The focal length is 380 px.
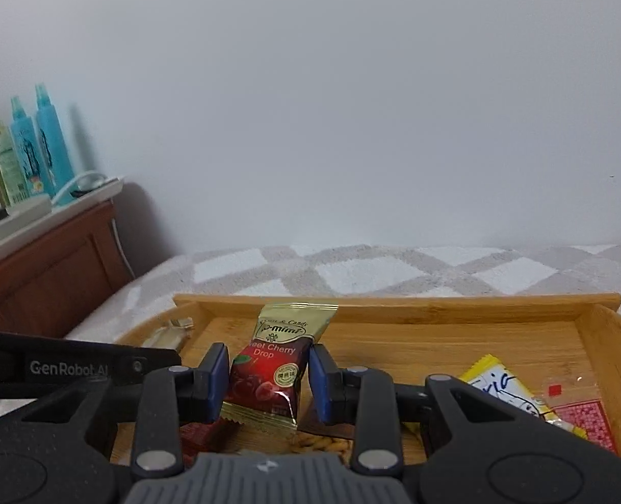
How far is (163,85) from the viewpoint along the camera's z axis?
0.468 meters

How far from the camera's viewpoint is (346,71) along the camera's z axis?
1.338ft

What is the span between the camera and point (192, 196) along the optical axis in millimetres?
537

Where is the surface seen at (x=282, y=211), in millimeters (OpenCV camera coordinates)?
(-37, -56, 512)

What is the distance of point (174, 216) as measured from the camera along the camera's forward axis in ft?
1.845

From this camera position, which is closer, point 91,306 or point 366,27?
point 366,27

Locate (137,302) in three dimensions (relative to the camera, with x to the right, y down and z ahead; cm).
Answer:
(-20.3, 6.0, 41.4)

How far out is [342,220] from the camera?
49.4 centimetres

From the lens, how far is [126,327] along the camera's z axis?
0.360 m

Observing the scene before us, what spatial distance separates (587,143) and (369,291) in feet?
1.090

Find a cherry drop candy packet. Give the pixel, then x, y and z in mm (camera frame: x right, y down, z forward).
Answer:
(273, 368), at (-13, 43, 137)

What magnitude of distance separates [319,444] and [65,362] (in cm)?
13.6

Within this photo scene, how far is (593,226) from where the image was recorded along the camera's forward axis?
397 millimetres

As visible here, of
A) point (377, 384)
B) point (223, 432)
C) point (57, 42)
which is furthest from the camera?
point (57, 42)

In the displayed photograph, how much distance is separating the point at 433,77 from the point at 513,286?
243 mm

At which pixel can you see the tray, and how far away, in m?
[395,303], 0.276 m

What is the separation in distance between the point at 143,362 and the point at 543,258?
0.408 m

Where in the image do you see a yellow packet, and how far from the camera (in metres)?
[497,383], 0.181 metres

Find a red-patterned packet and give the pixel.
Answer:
[584,419]

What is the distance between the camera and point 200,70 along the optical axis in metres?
0.446
